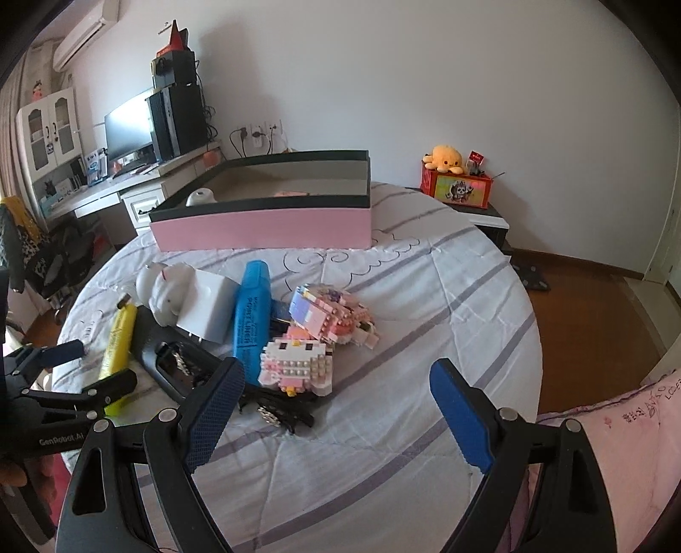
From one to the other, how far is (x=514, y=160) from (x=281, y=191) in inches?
53.39

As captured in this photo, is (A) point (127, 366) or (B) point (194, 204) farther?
(B) point (194, 204)

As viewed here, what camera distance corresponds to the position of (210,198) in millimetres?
296

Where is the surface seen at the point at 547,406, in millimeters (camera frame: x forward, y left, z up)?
(716, -847, -457)

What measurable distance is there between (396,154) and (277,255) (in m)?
1.172

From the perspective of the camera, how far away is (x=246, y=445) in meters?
0.123

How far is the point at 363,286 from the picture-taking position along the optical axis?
0.722ft

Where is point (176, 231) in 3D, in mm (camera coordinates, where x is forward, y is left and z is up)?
(274, 194, 73)

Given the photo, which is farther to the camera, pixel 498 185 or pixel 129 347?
pixel 498 185

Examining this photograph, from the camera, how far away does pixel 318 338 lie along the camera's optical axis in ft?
0.507

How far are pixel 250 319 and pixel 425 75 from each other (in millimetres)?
1342

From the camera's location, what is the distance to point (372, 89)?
0.963 meters

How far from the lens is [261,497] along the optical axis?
0.098 meters

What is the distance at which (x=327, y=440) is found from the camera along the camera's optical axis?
0.410ft

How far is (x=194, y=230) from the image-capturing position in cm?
27.1

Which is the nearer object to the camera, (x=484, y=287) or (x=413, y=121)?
(x=484, y=287)

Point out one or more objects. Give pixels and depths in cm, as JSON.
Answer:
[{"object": "striped white cloth", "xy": [426, 297], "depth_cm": 20.5}, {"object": "red toy box", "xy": [458, 187], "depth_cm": 103.9}, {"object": "blue highlighter", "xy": [251, 314], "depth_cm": 17.1}]

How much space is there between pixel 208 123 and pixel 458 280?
4.987 ft
